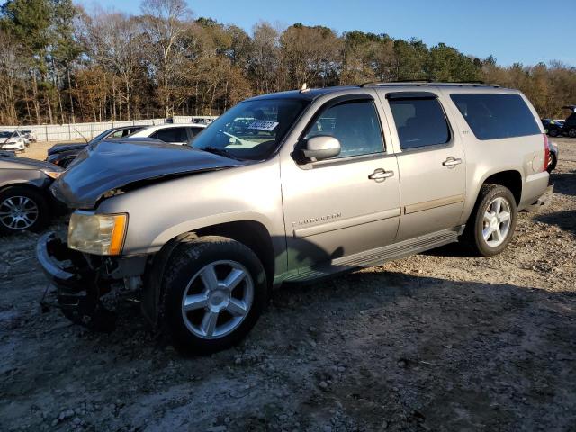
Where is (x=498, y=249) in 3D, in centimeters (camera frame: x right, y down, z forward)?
(239, 38, 506)

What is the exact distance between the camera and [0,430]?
7.74ft

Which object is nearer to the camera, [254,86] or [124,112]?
[124,112]

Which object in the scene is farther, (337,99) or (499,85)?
(499,85)

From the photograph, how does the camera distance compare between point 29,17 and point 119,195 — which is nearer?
point 119,195

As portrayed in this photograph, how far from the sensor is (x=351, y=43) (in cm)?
7894

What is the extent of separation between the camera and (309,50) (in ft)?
240

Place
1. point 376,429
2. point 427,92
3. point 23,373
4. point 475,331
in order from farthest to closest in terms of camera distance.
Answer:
point 427,92, point 475,331, point 23,373, point 376,429

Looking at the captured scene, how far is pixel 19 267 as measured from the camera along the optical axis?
4.91 m

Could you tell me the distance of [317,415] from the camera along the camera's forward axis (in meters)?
2.46

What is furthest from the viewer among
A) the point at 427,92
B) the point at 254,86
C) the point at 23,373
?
the point at 254,86

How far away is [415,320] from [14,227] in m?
5.59

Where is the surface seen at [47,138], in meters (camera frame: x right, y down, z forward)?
(-23.08, -7.46, 42.62)

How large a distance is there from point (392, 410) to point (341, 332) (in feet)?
3.09

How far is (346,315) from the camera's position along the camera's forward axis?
3.68 metres

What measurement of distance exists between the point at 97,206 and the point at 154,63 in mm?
62544

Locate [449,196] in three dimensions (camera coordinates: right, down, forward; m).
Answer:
(1.57, -0.19, 4.33)

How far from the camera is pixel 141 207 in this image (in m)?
2.73

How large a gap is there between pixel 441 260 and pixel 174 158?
3.24 metres

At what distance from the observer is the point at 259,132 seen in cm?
365

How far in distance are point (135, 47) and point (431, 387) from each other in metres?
62.5

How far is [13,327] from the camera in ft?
11.4

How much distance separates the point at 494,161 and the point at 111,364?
4.10 m
